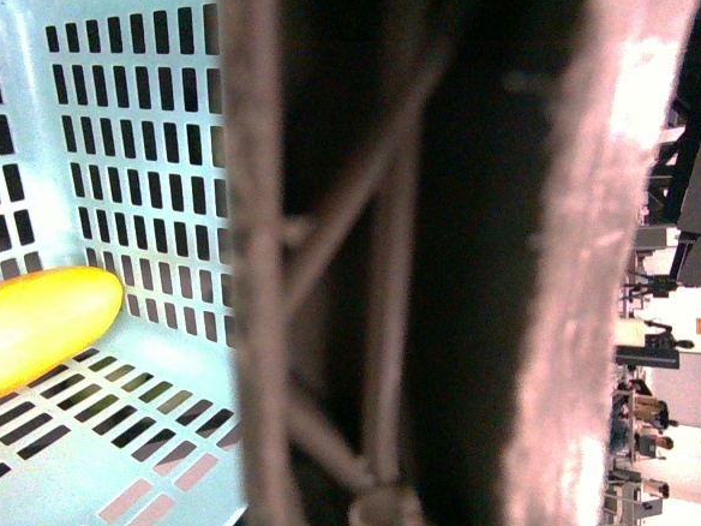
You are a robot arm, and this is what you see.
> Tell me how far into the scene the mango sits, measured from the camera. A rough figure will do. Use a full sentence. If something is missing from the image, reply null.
The distance from the camera to the mango comes out to 24 cm.
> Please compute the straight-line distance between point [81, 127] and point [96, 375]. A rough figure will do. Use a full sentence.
Measured point to point, point [81, 127] and point [96, 375] are 15 cm apart.
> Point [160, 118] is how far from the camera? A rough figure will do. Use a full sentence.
The distance from the camera to point [160, 118] comes out to 26 cm.
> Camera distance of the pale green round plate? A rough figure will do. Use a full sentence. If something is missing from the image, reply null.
null
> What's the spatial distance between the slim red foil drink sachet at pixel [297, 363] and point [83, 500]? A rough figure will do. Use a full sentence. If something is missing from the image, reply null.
null
